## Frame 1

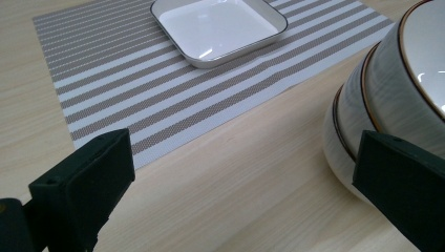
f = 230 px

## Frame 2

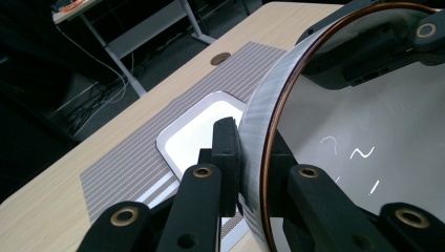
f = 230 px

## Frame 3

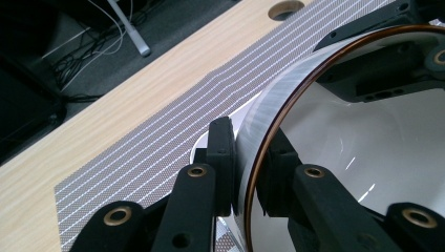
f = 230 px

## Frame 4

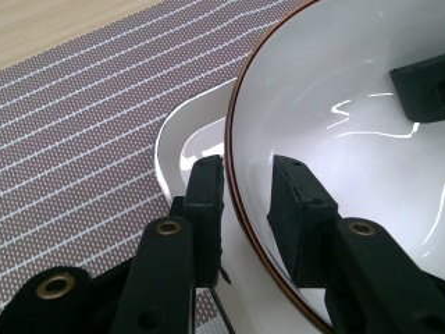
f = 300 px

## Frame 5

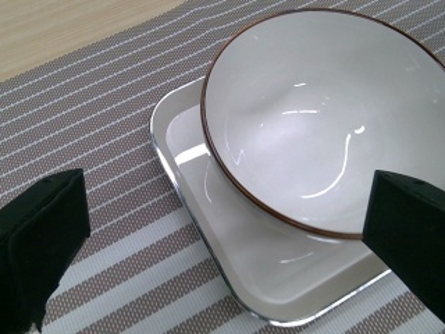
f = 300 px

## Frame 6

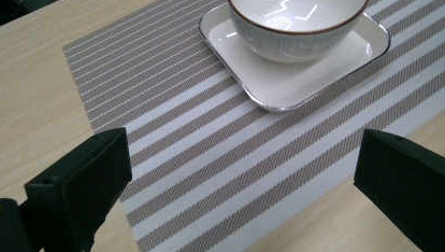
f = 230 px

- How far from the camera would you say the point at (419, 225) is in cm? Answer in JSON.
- {"estimate_cm": 6.8}
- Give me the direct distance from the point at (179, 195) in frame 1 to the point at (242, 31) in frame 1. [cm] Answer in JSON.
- {"estimate_cm": 23.5}
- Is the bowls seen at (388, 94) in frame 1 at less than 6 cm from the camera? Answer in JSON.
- {"estimate": false}
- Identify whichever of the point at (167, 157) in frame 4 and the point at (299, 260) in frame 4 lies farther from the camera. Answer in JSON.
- {"estimate": "point at (167, 157) in frame 4"}
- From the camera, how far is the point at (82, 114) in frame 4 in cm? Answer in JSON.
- {"estimate_cm": 16.5}
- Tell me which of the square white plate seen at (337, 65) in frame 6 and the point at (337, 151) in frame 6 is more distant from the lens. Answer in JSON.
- {"estimate": "square white plate seen at (337, 65) in frame 6"}
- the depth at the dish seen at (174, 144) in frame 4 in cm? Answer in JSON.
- {"estimate_cm": 14.6}
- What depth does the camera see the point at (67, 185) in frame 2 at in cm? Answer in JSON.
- {"estimate_cm": 41.9}
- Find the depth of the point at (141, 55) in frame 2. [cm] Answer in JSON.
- {"estimate_cm": 218.5}
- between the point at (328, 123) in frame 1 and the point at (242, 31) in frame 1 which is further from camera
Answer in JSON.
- {"estimate": "point at (242, 31) in frame 1"}
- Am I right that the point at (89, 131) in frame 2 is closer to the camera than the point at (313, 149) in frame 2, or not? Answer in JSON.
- {"estimate": false}
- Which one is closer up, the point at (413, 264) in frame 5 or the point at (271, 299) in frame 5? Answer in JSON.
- {"estimate": "point at (413, 264) in frame 5"}
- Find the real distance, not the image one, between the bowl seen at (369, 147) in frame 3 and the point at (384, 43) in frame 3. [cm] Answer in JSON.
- {"estimate_cm": 6.1}
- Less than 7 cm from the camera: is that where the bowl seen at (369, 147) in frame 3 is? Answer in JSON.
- {"estimate": false}
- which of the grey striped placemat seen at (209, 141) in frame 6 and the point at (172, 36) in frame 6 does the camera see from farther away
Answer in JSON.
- {"estimate": "point at (172, 36) in frame 6"}
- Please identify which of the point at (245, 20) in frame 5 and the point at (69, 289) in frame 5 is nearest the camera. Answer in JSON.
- {"estimate": "point at (69, 289) in frame 5"}
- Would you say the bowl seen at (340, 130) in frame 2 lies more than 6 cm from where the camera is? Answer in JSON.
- {"estimate": true}
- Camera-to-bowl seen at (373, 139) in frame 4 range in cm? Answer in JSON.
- {"estimate_cm": 12.8}
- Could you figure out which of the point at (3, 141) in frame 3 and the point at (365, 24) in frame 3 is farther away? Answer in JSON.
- {"estimate": "point at (3, 141) in frame 3"}
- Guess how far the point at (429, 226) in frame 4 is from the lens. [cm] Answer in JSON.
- {"estimate_cm": 12.5}
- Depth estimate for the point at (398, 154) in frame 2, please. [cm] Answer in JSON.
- {"estimate_cm": 12.7}
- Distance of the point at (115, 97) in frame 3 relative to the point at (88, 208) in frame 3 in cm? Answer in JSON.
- {"estimate_cm": 15.6}
